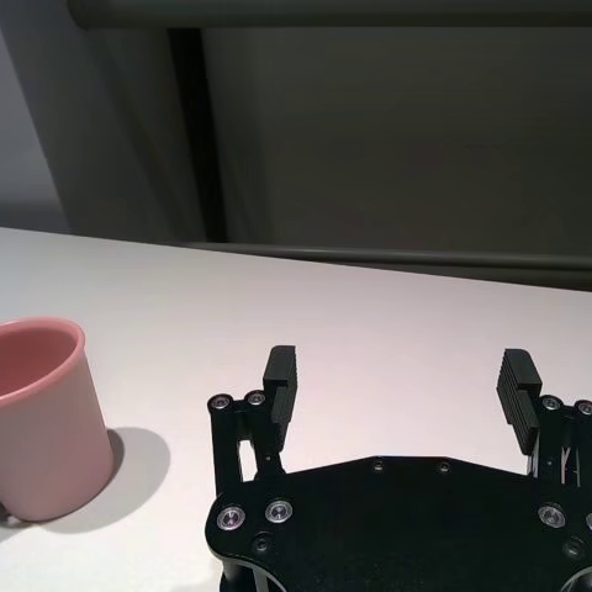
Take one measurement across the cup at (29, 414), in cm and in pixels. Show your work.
Physical size: about 9.9 cm
Endpoints: (8, 323), (54, 517)
Size in the image = sqrt((54 - 8)^2 + (517 - 323)^2) = 199 px
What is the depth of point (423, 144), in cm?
86.4
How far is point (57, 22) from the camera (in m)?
0.582
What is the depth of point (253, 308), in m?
0.410
